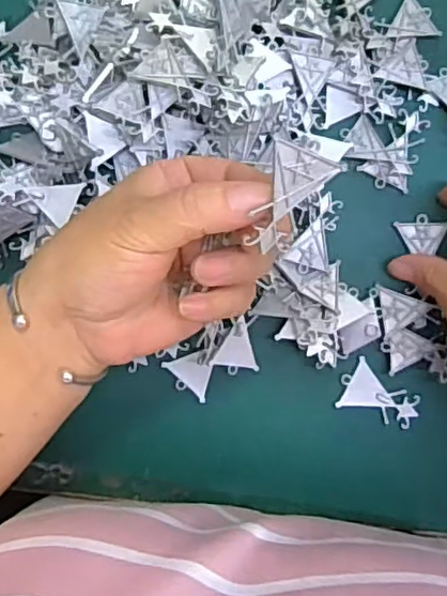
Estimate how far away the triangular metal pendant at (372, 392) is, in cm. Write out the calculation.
Opposite edges: (349, 376), (417, 417)
Real size ≈ 4.4 cm
Size in the image = √((417 - 349)² + (417 - 376)²) = 79 px
Focal length ≈ 620 px
Depth = focal length × real size / size in the image = 620 × 4.4 / 79 = 34.5 cm
